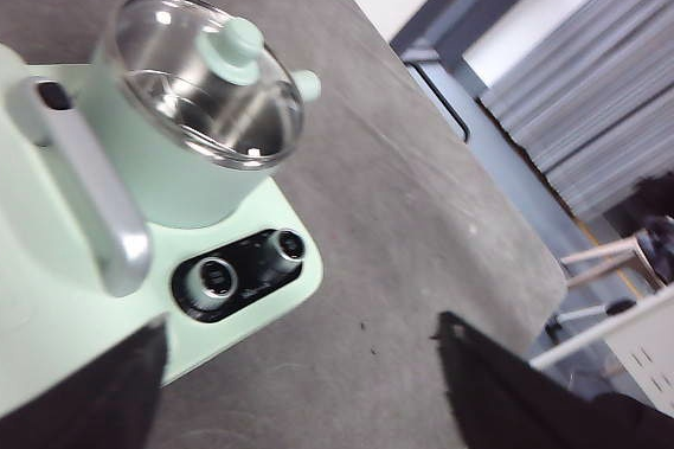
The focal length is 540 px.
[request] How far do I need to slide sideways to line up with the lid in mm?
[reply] left by 73
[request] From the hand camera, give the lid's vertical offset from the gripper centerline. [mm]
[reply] up by 28
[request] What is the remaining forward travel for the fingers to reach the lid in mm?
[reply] 273
